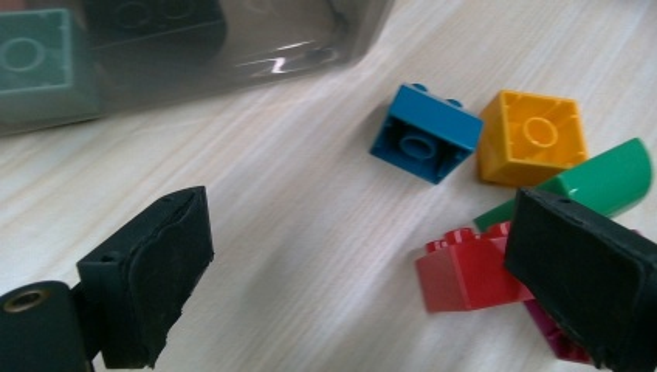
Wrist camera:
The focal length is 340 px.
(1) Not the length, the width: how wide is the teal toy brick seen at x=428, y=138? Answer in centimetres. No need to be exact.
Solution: ~3 centimetres
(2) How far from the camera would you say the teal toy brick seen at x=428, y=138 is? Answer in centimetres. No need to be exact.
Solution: ~12 centimetres
